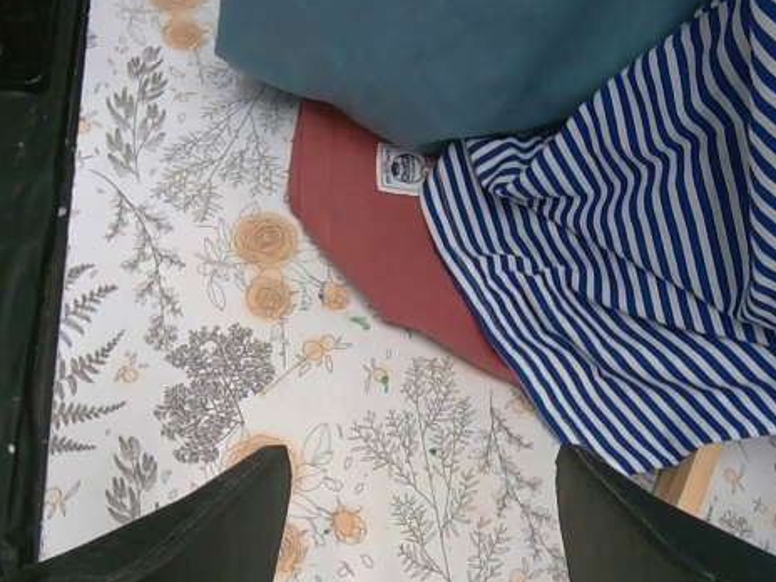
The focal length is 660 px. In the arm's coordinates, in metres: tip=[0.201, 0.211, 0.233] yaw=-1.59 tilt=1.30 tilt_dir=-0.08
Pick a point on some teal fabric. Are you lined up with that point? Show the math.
Teal fabric: at (435, 56)
Spot straight below the gripper: (334, 579)
Error right in the picture ≈ 0.029 m
Error up in the picture ≈ 0.263 m
Picture right, in the arm's axes = (cos(yaw), sin(yaw)) = (cos(-1.59), sin(-1.59)) = (-0.019, -1.000)
Picture up, in the arm's axes = (-sin(yaw), cos(yaw)) = (1.000, -0.019)
Move = error right × picture right + error up × picture up = 0.029 × (-0.019, -1.000) + 0.263 × (1.000, -0.019) = (0.262, -0.034) m
Goal = tip + move = (0.201, 0.211) + (0.262, -0.034) = (0.463, 0.177) m
Length of the move = √(0.262² + (-0.034)²) = 0.264 m
Lined up (within 0.02 m)? 0.264 ≥ 0.02, so no
